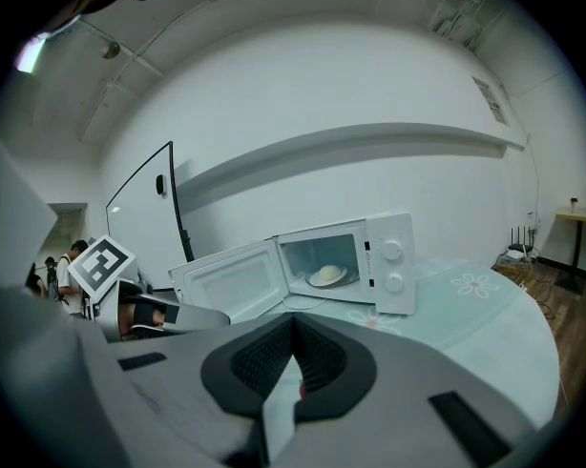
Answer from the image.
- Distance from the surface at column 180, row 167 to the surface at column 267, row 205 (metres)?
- 0.685 m
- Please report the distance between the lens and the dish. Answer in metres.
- 0.508 m
